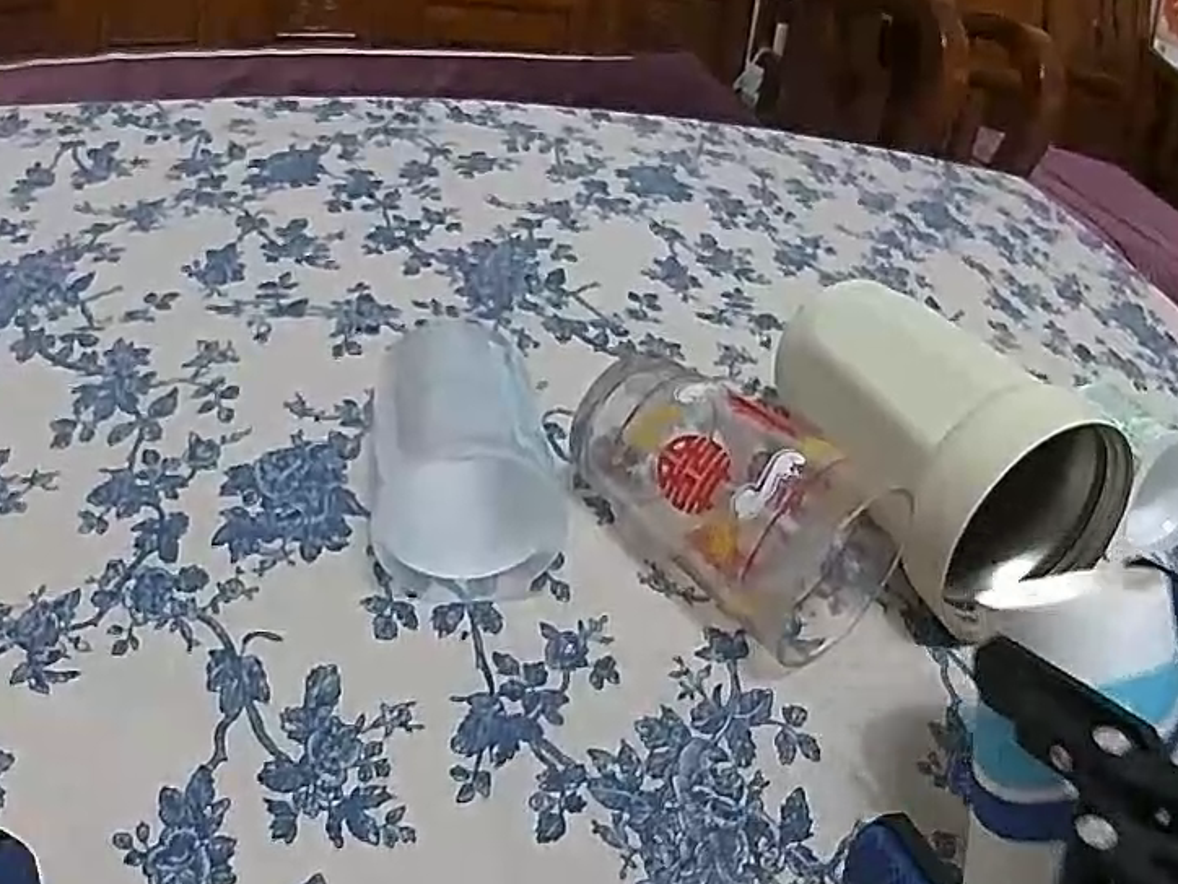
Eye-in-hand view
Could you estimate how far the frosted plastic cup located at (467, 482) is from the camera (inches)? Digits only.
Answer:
12.1
